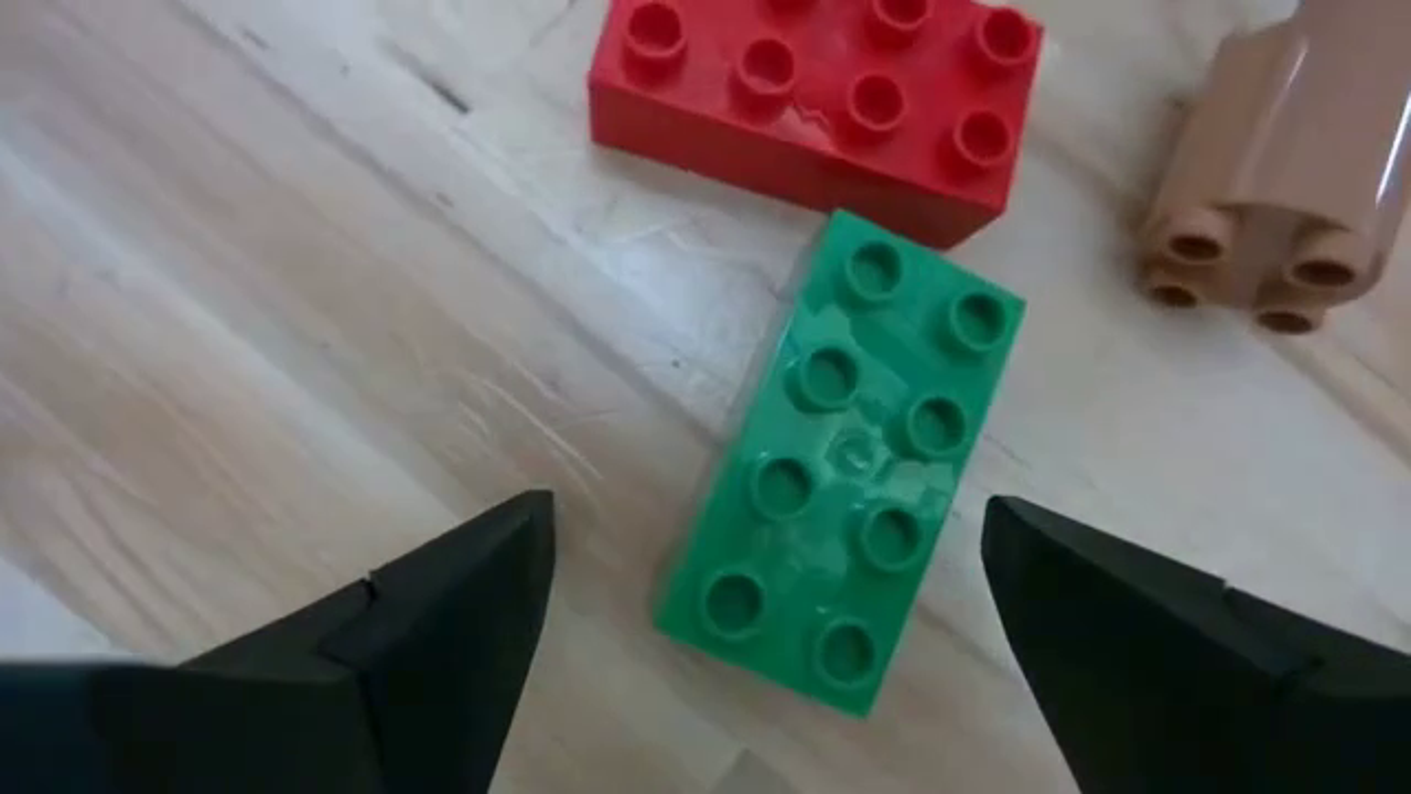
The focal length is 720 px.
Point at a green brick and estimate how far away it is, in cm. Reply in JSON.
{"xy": [849, 497], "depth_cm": 9.0}
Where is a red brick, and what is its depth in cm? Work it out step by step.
Position in the image: (816, 102)
Edges: (596, 46), (1020, 138)
Apparent size = sqrt((1020 - 596)**2 + (138 - 46)**2) = 434 px
Actual size ~ 5.7 cm
Distance = focal length * actual size / apparent size = 720 * 5.7 / 434 = 9.5 cm
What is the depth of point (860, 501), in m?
0.090
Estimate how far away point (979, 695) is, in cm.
11.0
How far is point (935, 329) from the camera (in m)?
0.093
